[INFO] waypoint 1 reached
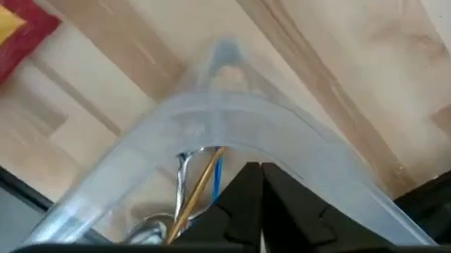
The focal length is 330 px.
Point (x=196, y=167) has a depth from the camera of 27 centimetres.
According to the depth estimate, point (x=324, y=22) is 21 centimetres from the camera.
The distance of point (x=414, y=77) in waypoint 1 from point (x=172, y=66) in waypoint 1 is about 17 centimetres.
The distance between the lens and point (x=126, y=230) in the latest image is 31 centimetres.
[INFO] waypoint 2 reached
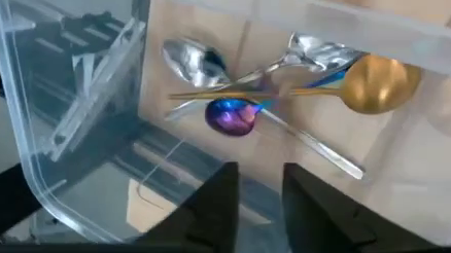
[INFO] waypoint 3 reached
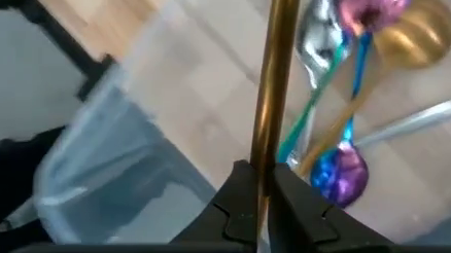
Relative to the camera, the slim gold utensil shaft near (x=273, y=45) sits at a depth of 9 centimetres.
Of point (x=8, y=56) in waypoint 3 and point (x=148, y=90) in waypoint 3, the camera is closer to point (x=148, y=90) in waypoint 3.
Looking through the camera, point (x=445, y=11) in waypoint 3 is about 22 centimetres away.
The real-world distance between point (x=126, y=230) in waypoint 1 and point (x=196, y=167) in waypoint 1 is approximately 10 centimetres.
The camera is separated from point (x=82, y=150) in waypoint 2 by 30 centimetres.
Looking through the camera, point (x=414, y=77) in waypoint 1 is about 23 centimetres away.
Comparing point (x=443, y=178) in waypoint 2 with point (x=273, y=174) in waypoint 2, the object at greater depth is point (x=273, y=174) in waypoint 2.
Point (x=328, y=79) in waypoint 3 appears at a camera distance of 26 centimetres.
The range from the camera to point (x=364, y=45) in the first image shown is 22 centimetres.
